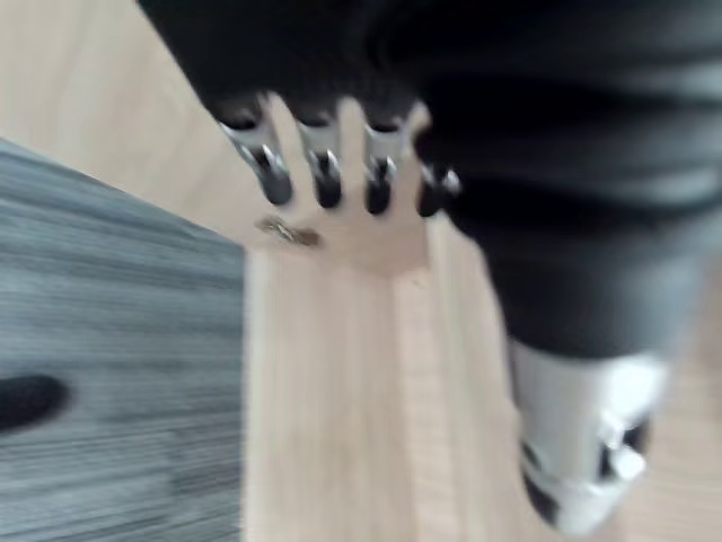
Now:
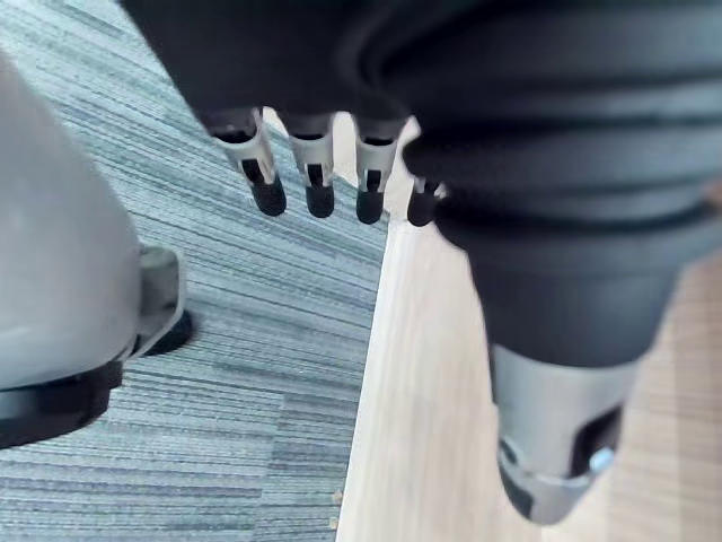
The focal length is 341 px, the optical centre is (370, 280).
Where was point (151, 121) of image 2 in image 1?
out of view
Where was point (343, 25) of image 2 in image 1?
on the gripper
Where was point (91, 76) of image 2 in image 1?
out of view
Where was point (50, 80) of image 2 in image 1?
out of view
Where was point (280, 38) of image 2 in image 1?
on the gripper
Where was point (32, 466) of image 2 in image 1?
out of view
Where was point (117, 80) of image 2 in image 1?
out of view
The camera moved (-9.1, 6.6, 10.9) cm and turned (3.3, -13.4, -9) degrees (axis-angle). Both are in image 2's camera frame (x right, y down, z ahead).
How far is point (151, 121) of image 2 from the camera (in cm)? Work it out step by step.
Same point in image 1: out of view, so can't triangulate
Depth by eye ≈ 44.4 cm
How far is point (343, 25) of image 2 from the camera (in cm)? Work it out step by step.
Same point in image 1: it moves with the camera, so can't triangulate
Depth by eye ≈ 4.7 cm
